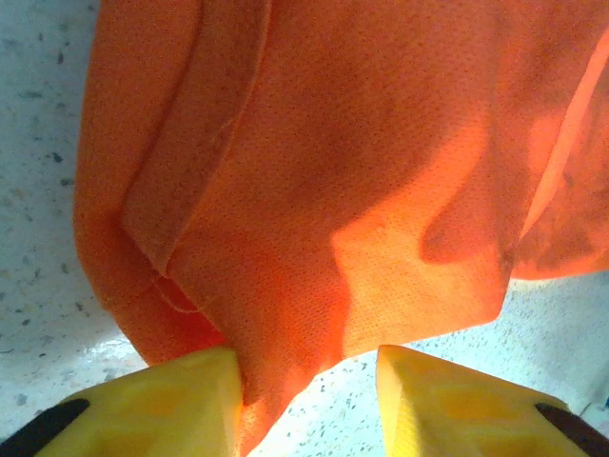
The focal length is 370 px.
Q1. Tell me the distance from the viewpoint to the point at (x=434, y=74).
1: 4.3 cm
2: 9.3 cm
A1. 2

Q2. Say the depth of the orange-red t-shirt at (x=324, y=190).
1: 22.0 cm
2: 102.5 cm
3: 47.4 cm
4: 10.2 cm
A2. 4

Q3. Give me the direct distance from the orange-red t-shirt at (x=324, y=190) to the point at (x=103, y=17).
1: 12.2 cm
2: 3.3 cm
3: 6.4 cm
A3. 3

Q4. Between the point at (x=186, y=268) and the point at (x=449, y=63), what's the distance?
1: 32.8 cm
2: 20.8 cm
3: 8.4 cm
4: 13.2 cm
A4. 3

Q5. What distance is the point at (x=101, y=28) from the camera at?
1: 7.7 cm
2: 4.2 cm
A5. 1

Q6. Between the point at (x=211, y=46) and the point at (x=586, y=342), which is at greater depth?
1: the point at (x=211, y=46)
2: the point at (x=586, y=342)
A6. 2

